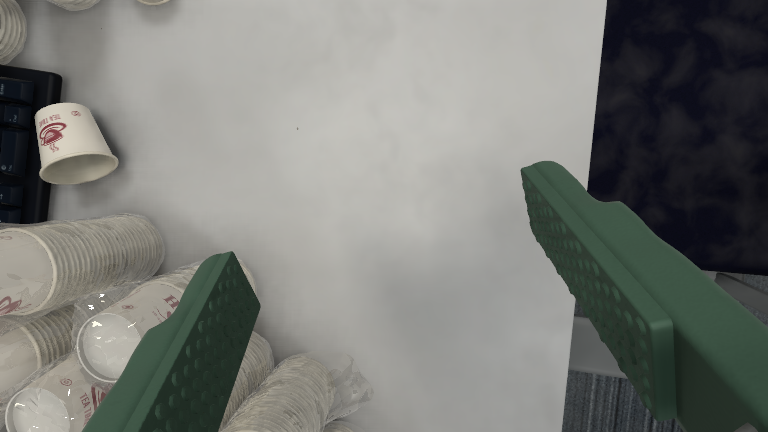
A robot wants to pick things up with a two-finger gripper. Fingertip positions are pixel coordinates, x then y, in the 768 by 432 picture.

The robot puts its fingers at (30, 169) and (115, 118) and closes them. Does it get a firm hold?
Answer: Yes

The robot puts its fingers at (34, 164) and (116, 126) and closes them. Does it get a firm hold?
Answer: Yes

